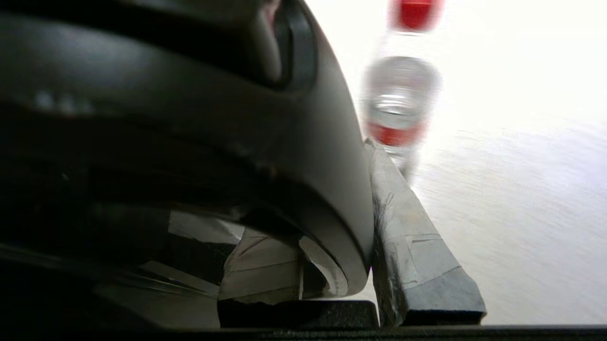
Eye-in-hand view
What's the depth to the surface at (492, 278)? 27.3 centimeters.
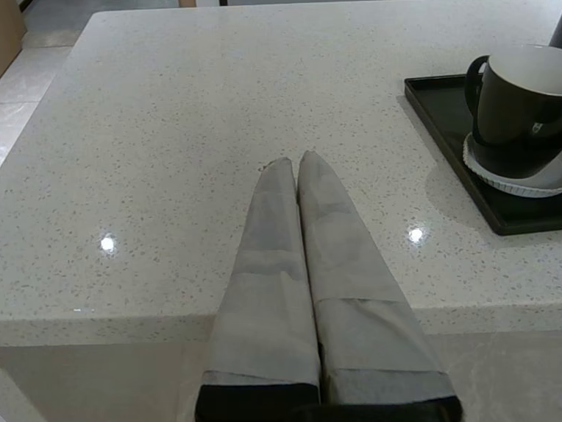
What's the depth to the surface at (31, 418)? 48.8 centimeters.
